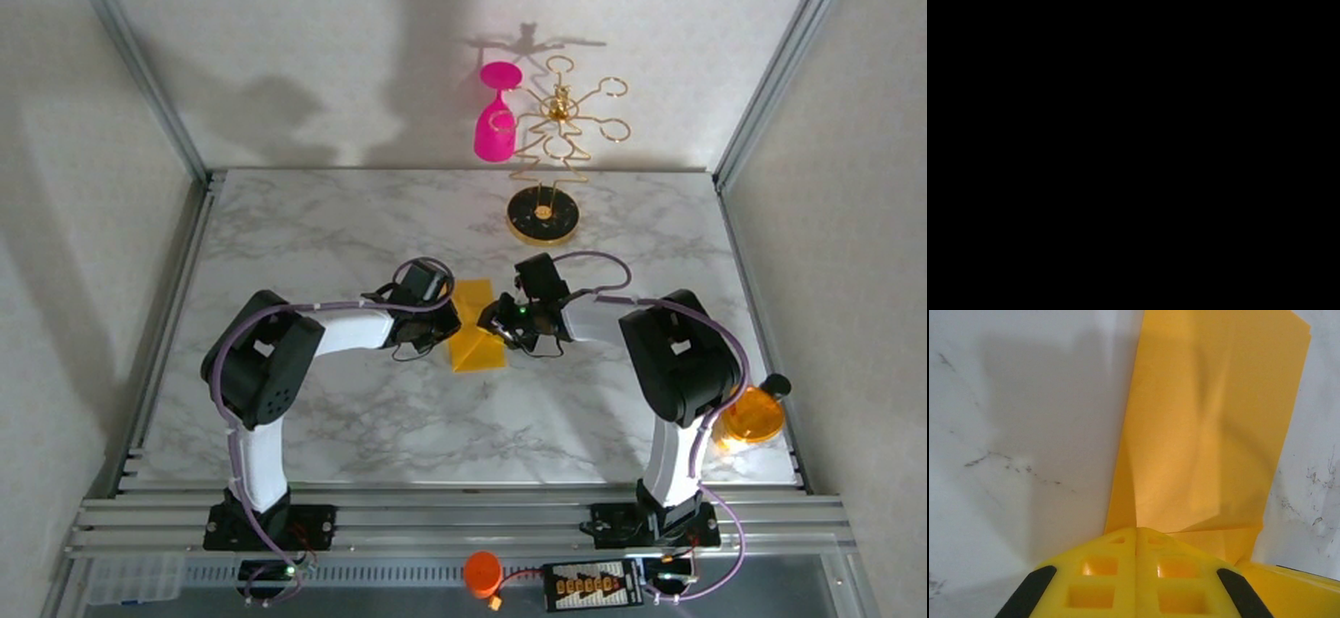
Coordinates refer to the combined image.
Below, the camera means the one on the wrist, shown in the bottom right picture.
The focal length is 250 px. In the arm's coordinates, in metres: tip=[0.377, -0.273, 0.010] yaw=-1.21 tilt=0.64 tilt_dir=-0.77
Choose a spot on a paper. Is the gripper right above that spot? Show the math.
Paper: at (1205, 425)
Spot straight below the gripper: (1136, 541)
Gap right in the image ≈ 0.032 m
Gap up in the image ≈ 0.041 m
Image right, in the arm's axes = (cos(yaw), sin(yaw)) = (cos(-1.21), sin(-1.21)) = (0.353, -0.936)
Image up, in the arm's axes = (-sin(yaw), cos(yaw)) = (0.936, 0.353)
Move = gap right × image right + gap up × image up = 0.032 × (0.353, -0.936) + 0.041 × (0.936, 0.353) = (0.050, -0.015) m
Goal = tip + move = (0.377, -0.273) + (0.050, -0.015) = (0.427, -0.288) m
Distance to move = √(0.050² + (-0.015)²) = 0.052 m
Lined up (within 0.02 m)? 0.052 ≥ 0.02, so no
